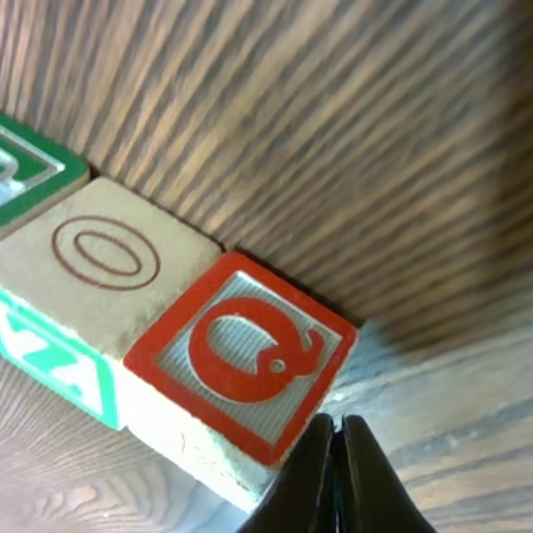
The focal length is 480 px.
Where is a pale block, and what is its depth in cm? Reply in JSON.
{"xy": [80, 279], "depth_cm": 8.3}
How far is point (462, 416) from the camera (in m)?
0.098
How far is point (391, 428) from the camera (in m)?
0.112
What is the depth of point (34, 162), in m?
0.093
